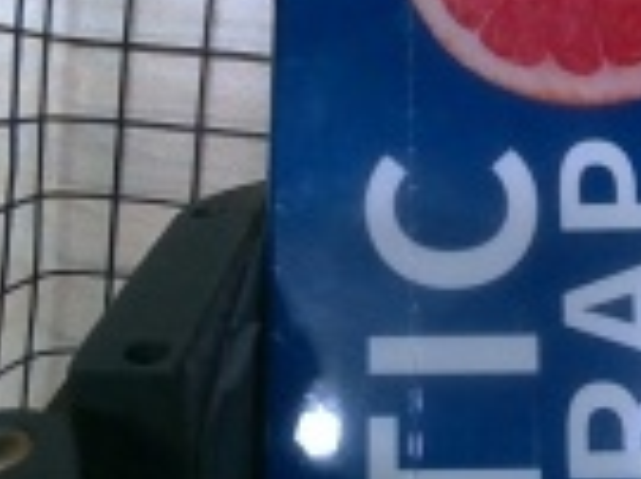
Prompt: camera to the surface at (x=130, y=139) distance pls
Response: 177 mm

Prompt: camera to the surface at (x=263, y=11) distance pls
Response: 173 mm

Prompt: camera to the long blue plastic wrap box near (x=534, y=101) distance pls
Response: 77 mm

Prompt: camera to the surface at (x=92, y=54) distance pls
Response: 175 mm

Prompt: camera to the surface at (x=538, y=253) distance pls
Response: 76 mm

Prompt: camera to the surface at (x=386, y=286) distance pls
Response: 77 mm

